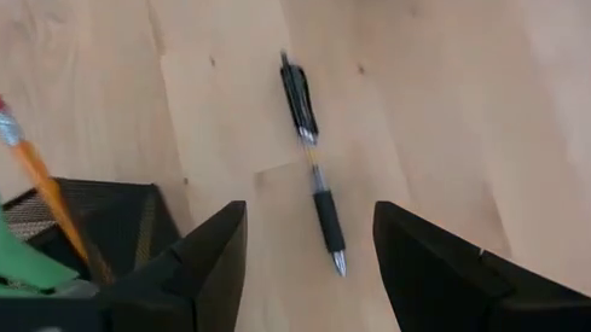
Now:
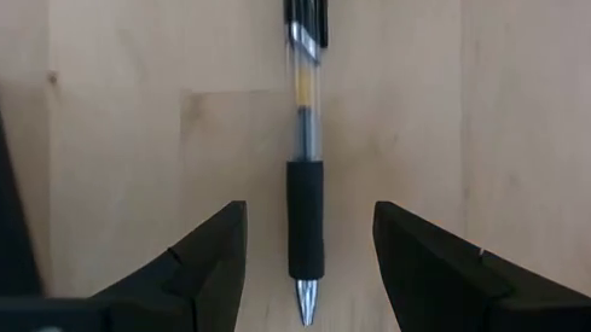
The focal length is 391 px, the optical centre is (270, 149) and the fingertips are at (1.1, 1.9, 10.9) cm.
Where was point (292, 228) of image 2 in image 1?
[323, 228]
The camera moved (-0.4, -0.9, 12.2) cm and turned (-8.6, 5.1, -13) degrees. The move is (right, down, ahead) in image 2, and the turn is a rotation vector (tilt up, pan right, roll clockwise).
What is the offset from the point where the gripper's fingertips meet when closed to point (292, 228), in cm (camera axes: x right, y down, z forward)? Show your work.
In image 1: (323, 228)
Lens distortion: small
Corrected for the turn = (323, 228) rotated by (8.6, -5.1, 13) degrees = (275, 174)
Shift in y = 174 - 228 = -54 px
Pixels from centre = 174 - 149 = 25 px
Depth = (focal length · move down - pixels from centre · move ahead) / shift = (391 · (-0.9) - 25 · 12.2) / (-54) = (-351.9 - 305) / (-54) = -656.9 / (-54) = 12.2 cm
Right of the camera = (x - centre x) · depth / focal length = (292 - 270) · 12.2 / 391 = 0.7 cm
Down from the camera = (y - centre y) · depth / focal length = (228 - 149) · 12.2 / 391 = 2.5 cm
Offset = (right, down, depth) - fingertips = (0.7, 2.5, 12.2) - (1.1, 1.9, 10.9) = (-0.4, 0.6, 1.3) cm
Is that point where the fingertips would close? maybe
